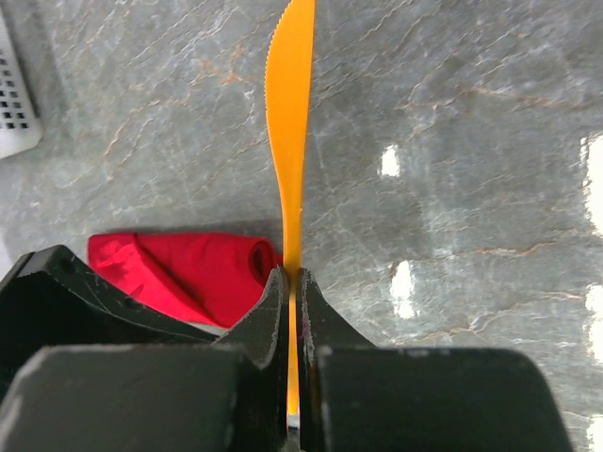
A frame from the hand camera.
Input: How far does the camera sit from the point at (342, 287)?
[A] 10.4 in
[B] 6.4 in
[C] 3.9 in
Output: [A]
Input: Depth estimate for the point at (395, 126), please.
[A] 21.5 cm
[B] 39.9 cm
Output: [A]
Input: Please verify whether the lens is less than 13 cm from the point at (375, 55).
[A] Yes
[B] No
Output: [B]
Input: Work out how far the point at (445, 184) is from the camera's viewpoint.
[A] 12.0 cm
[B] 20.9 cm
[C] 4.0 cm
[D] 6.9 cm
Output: [B]
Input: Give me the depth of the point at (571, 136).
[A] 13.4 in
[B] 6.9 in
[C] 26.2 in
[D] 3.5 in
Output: [B]
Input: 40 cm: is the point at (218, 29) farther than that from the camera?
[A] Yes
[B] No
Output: [B]
